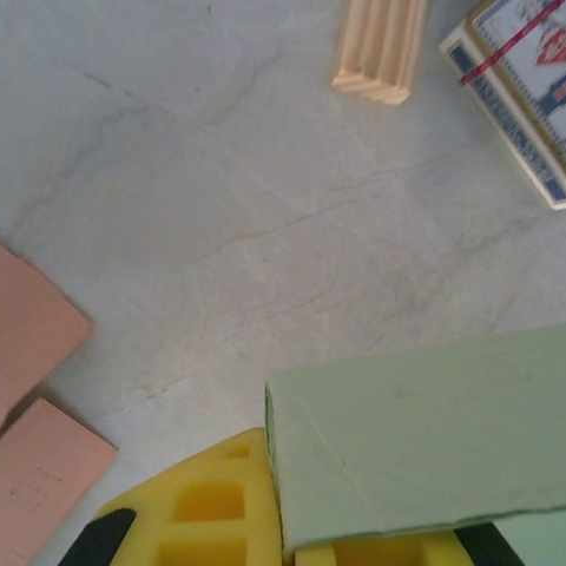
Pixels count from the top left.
Is it an upward or downward move in the gripper's image to point at the wooden block? Return JSON.
Answer: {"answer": "up"}
In the left-right direction, how far is the wooden block from the fingers? I need it in centimetres. Return JSON. Count left as positive.
Answer: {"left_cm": -3.5}
What's the remaining forward stroke to the wooden block? I need it in centimetres. Return JSON.
Answer: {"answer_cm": 12.4}
